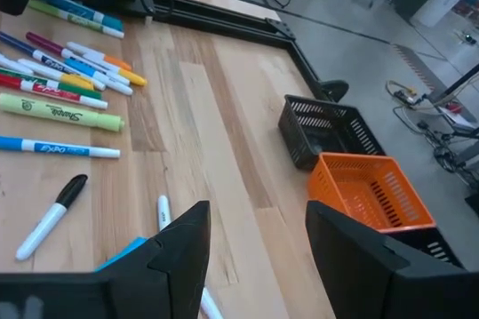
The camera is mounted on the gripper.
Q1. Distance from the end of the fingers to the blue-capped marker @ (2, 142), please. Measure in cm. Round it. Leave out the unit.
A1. 28

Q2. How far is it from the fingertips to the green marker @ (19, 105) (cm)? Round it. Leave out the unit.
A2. 31

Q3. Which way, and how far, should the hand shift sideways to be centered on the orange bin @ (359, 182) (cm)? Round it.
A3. 19 to the right

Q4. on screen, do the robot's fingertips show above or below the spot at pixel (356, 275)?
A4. Above.

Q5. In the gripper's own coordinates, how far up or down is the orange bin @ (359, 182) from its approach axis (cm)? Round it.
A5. 14 down

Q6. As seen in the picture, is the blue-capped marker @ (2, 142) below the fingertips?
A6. No.

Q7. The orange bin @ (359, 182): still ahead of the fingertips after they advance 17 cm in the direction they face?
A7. Yes.

